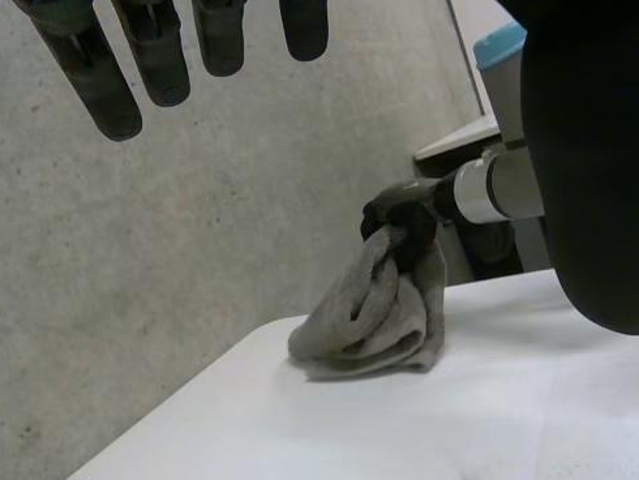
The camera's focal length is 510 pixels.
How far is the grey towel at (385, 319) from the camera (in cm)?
59.3
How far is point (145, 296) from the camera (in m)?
0.765
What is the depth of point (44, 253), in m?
0.653
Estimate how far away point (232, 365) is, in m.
0.789
